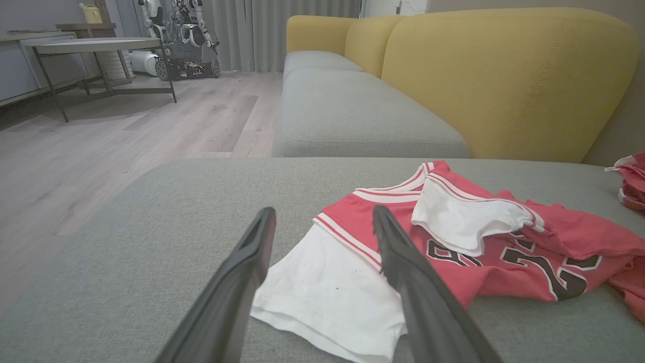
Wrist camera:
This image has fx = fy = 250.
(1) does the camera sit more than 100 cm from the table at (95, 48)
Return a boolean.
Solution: true
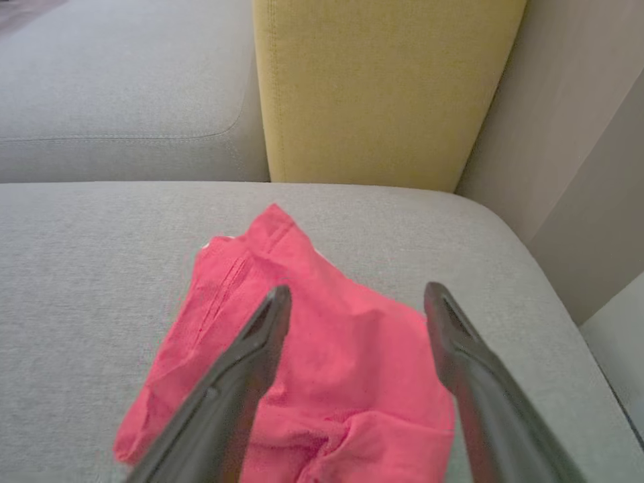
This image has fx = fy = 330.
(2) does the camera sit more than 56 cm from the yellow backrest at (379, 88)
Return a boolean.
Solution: false
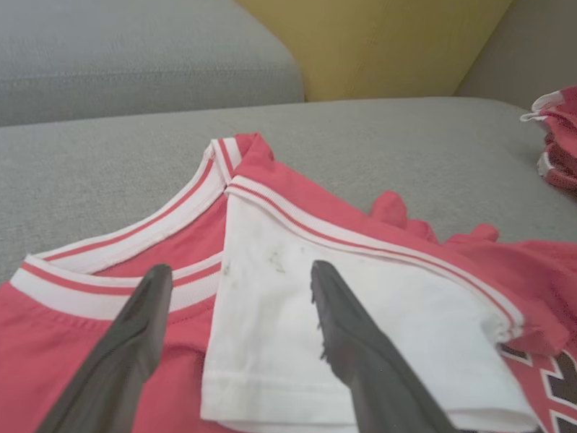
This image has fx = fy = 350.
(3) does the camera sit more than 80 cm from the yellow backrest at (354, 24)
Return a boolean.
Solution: false
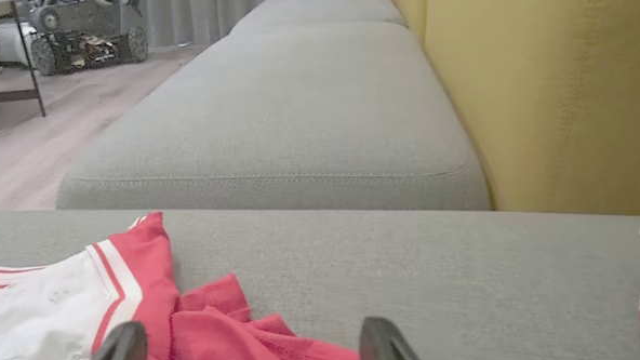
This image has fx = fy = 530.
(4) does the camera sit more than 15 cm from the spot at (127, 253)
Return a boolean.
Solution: true
